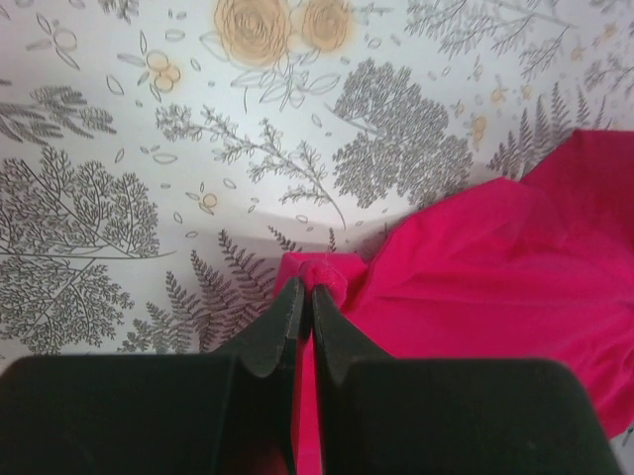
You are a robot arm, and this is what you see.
**Question:** What's the depth to pixel (298,26)?
**Answer:** Relative to the camera, pixel (298,26) sits at a depth of 20.3 centimeters.

**Question:** What's the depth to pixel (566,103)?
**Answer:** Relative to the camera, pixel (566,103) sits at a depth of 31.8 centimeters.

**Question:** What's the depth to pixel (379,142)?
**Answer:** Relative to the camera, pixel (379,142) sits at a depth of 24.9 centimeters.

